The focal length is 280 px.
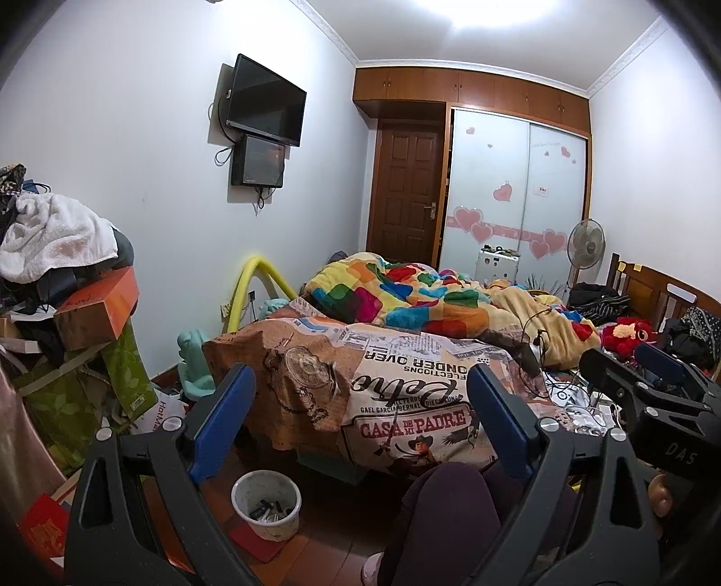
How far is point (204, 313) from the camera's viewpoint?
4.309 ft

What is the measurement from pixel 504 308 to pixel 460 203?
1.608m

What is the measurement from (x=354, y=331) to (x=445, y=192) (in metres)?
1.999

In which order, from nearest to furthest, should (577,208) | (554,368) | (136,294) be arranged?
(136,294)
(554,368)
(577,208)

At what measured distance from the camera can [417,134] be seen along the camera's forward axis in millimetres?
2896

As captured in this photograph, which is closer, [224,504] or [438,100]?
[224,504]

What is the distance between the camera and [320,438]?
1.987 ft

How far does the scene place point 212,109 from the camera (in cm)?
101.1

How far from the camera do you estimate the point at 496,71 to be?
1.847m

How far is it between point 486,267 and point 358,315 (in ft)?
4.851

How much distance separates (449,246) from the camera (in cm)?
252.0

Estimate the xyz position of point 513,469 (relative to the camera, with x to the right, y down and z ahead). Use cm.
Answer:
(5.6, 6.6, 7.5)

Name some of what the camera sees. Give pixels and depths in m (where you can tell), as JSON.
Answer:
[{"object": "door", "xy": [405, 193], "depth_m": 3.135}, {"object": "bed", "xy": [405, 397], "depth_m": 0.626}, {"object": "white towel", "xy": [49, 235]}, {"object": "white waste bin", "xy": [270, 525]}]

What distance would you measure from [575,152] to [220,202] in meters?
3.047

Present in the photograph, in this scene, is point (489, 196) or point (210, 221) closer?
point (210, 221)

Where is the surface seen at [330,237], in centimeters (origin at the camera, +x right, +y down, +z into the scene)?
(-29.8, -51.5, 264.3)

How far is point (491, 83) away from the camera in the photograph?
192.0 centimetres

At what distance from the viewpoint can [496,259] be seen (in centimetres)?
208.0
